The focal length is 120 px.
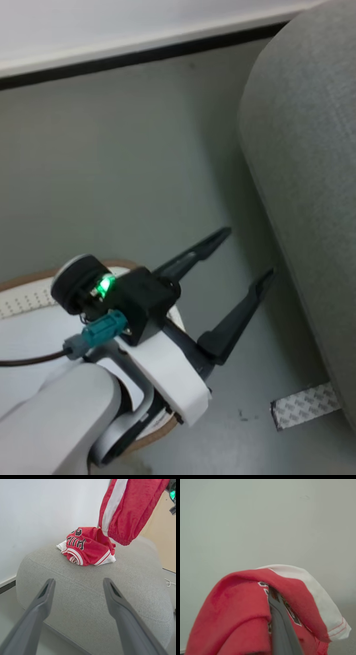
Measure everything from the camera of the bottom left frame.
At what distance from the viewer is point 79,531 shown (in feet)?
1.364

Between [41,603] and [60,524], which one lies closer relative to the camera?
[41,603]

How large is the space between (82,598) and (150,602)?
0.628 feet

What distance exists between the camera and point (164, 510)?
128.6 centimetres

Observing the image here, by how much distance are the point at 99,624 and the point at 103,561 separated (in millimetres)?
194

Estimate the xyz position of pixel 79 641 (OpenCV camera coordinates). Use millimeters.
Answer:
(-27, 253, 387)

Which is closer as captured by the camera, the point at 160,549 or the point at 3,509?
the point at 3,509

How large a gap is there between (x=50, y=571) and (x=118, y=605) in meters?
0.332

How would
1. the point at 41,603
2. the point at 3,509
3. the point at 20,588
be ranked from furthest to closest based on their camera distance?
1. the point at 3,509
2. the point at 20,588
3. the point at 41,603

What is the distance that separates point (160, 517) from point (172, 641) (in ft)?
3.882

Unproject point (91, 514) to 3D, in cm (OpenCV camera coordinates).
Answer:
(3.9, -56.1, 131.5)

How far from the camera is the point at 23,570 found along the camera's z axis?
1.326ft

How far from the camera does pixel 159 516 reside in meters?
1.325

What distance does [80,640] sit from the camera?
1.255 feet

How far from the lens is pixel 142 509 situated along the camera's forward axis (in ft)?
0.859

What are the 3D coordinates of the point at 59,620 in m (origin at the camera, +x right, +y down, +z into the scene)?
(-0.096, 0.183, 0.387)

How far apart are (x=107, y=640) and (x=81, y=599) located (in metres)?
0.139

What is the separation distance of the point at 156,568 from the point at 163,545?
1.102m

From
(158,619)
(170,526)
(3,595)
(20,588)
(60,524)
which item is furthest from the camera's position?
(170,526)

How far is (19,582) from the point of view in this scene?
418mm

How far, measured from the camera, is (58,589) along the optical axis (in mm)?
361

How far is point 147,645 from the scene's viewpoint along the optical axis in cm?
5.4

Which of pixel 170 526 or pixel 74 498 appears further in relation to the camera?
pixel 170 526
